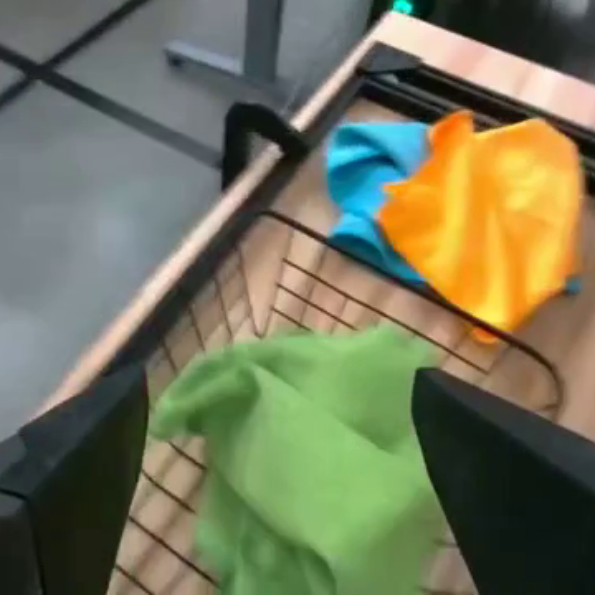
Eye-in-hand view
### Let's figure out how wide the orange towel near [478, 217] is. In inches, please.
I'd estimate 6.3 in.

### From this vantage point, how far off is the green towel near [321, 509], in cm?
That's 26.2 cm.

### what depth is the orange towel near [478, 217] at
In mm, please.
461 mm from the camera.

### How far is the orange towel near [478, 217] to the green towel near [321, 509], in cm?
My estimate is 31.3 cm.

